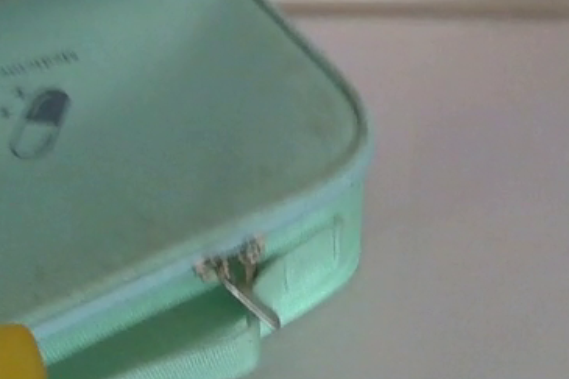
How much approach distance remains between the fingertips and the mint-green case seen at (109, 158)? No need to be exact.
about 6 inches
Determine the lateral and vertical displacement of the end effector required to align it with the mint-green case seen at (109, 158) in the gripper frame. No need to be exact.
left 4 inches, down 2 inches
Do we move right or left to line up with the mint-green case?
left
